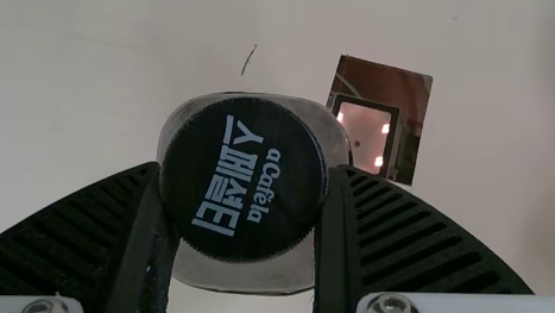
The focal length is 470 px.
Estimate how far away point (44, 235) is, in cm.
9.3
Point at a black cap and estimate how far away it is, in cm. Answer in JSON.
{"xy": [244, 173], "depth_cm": 10.7}
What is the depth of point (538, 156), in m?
0.279
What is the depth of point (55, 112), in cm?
29.3
